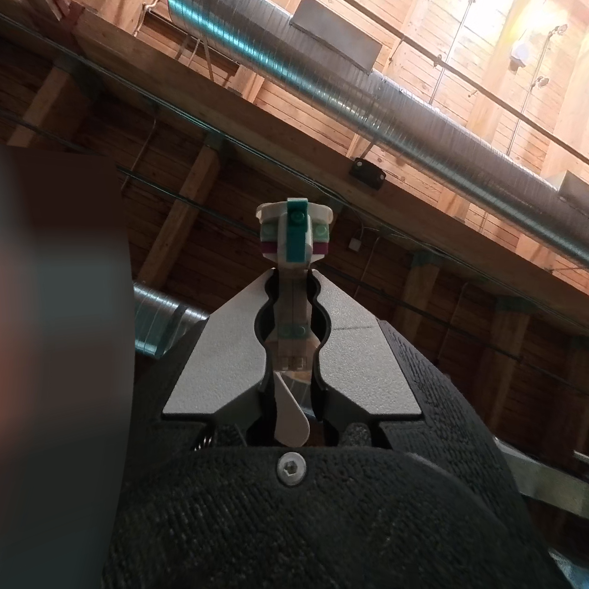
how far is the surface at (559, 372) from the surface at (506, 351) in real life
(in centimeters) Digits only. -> 119
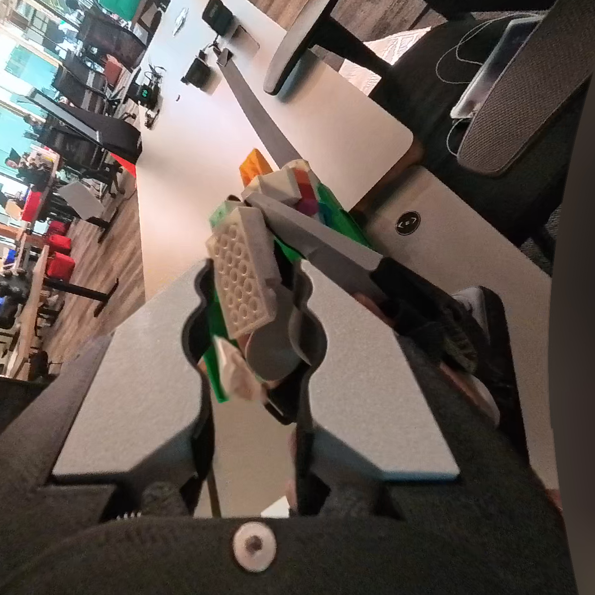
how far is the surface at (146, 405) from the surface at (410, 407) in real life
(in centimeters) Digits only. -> 6
